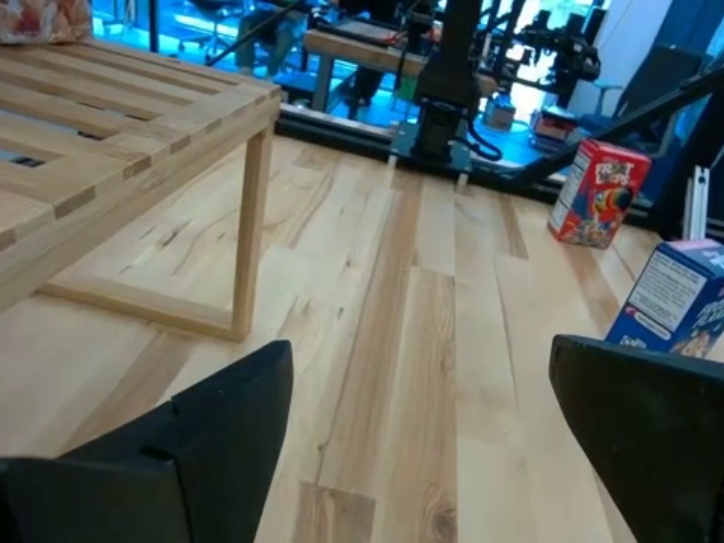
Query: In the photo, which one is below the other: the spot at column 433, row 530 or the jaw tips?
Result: The spot at column 433, row 530
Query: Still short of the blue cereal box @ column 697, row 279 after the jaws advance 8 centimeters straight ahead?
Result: Yes
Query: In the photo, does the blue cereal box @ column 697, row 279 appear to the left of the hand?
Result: No
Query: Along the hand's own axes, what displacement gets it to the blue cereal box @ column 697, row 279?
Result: 19.6 centimeters to the right; 5.3 centimeters down; 19.6 centimeters forward
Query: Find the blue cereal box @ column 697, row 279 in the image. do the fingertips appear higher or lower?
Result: Lower
